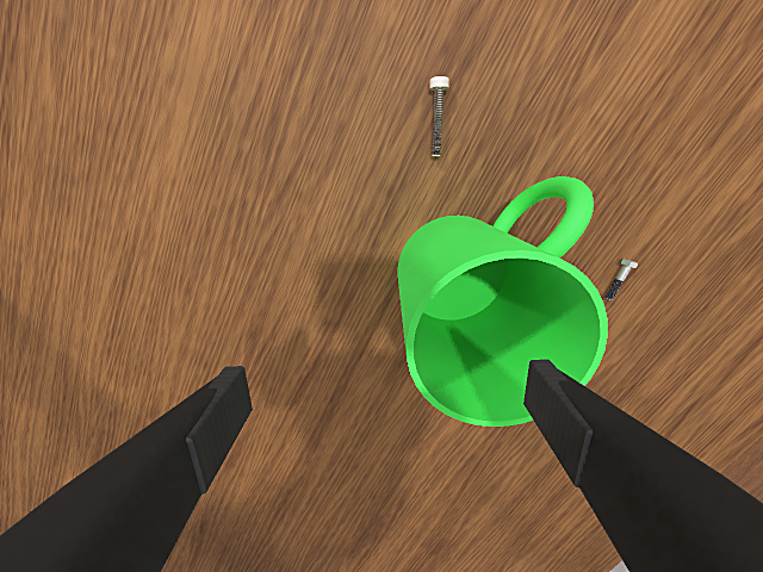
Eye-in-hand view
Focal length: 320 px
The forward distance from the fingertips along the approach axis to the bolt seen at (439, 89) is 13cm.
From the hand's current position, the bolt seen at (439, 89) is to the right.
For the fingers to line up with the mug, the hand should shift 8cm right.
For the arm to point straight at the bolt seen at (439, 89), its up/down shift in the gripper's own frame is 12cm up.
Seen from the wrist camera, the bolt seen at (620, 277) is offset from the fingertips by 17cm right.
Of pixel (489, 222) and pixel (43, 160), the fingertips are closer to pixel (489, 222).
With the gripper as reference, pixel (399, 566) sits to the right.
